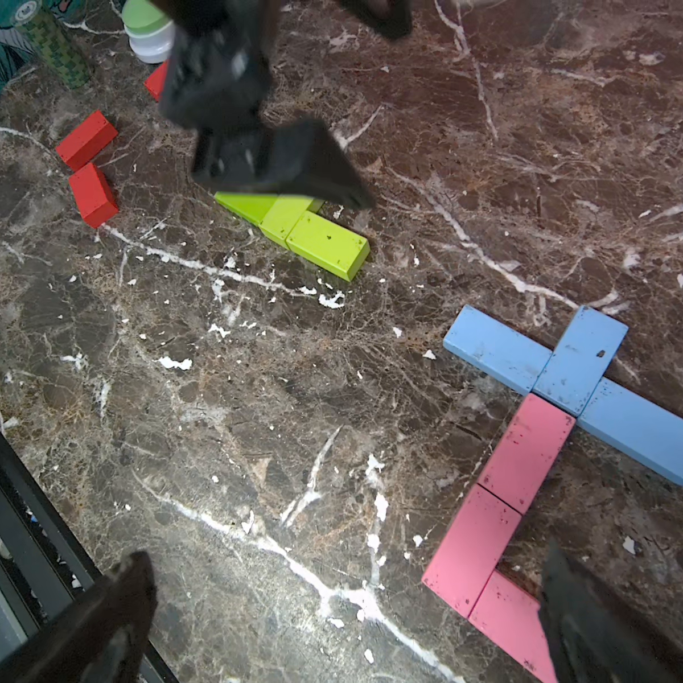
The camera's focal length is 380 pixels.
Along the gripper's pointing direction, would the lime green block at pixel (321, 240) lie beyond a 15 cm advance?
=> Yes.
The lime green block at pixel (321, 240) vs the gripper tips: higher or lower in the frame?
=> Higher.
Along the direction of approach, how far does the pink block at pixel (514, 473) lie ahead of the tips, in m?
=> 0.107 m.
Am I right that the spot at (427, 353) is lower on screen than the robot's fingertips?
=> No.
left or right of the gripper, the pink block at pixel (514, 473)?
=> Right.
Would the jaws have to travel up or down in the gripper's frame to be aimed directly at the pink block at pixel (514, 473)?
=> Down.
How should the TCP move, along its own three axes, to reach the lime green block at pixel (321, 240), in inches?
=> 0.8 in to the left, 1.0 in up, 9.4 in forward.
